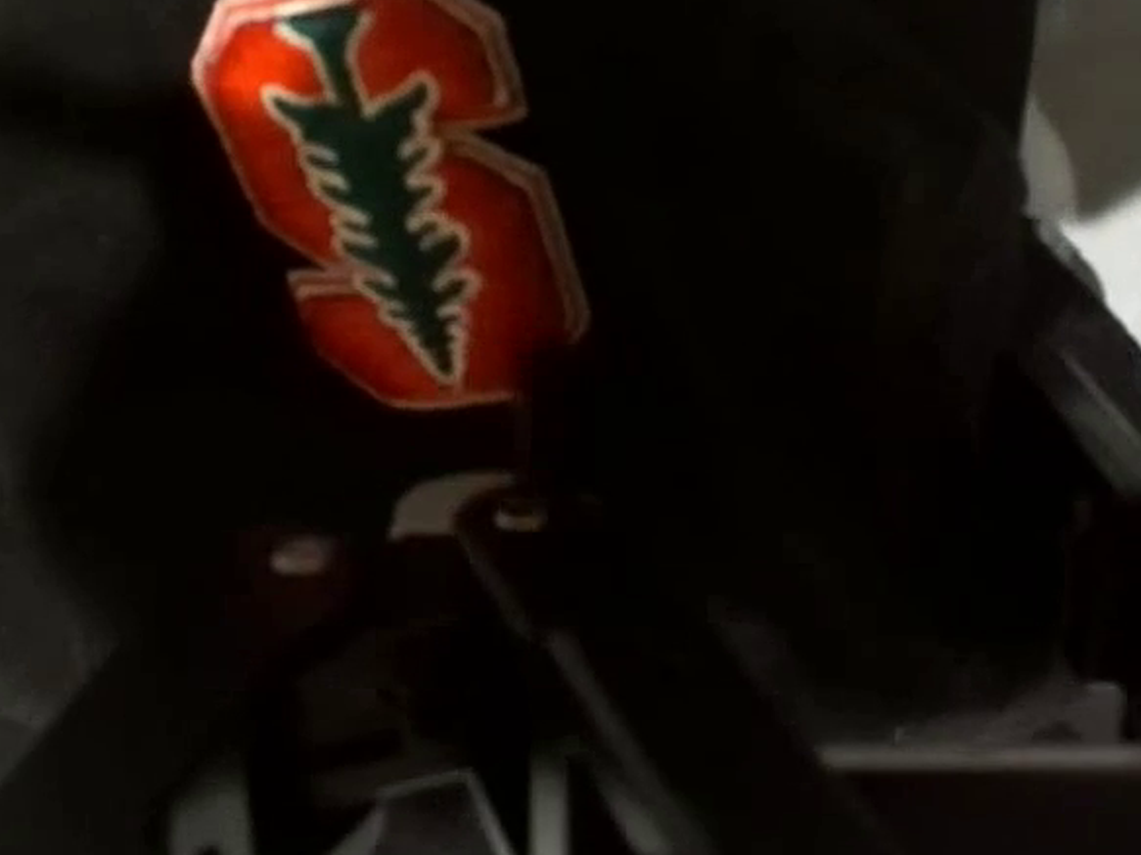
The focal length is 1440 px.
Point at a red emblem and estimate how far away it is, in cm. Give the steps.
Position in the image: (398, 180)
Edge pixels: (265, 228), (515, 155)
Size in the image = √((515 - 265)² + (228 - 155)²) = 260 px
Physical size ≈ 2.6 cm
Depth = focal length · physical size / size in the image = 1440 · 2.6 / 260 = 14.4 cm
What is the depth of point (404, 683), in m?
0.115
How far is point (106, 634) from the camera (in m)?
0.156
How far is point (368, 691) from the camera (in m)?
0.114
